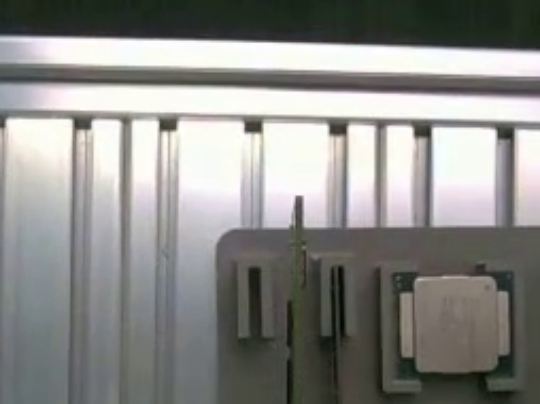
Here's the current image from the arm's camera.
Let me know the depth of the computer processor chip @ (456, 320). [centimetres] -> 37.1
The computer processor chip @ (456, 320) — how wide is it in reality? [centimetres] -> 3.8
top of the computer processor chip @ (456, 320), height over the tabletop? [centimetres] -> 2.0
